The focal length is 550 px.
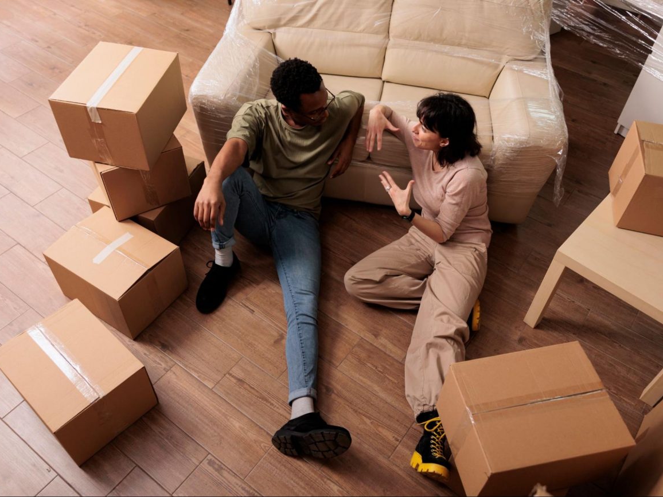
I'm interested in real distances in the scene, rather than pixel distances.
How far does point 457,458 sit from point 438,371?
0.31 meters

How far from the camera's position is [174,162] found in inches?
74.3

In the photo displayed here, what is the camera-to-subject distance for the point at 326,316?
6.26 ft

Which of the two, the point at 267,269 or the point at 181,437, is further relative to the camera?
the point at 267,269

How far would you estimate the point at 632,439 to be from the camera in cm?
126

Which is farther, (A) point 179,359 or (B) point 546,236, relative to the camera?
(B) point 546,236

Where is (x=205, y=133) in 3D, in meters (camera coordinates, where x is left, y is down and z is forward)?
(0.47, -0.43, 2.04)

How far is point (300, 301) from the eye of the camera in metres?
1.80

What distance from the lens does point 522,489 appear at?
1.30 metres

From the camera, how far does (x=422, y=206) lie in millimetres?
1897

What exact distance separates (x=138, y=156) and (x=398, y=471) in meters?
1.23

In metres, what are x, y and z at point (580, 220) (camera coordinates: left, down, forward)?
(-1.04, -0.12, 2.28)

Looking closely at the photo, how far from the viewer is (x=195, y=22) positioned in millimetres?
3174

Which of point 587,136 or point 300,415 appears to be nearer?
point 300,415

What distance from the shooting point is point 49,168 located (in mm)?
2332

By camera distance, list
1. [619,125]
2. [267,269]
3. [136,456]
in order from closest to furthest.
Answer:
[136,456] → [267,269] → [619,125]

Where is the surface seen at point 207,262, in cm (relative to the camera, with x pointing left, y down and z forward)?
(45, 5, 201)

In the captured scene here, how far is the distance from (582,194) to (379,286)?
44.7 inches

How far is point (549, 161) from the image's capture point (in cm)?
190

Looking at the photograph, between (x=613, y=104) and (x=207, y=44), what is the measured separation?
7.20ft

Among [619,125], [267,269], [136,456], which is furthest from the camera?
[619,125]

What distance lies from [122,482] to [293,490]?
0.47m

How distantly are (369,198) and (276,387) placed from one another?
2.84 feet
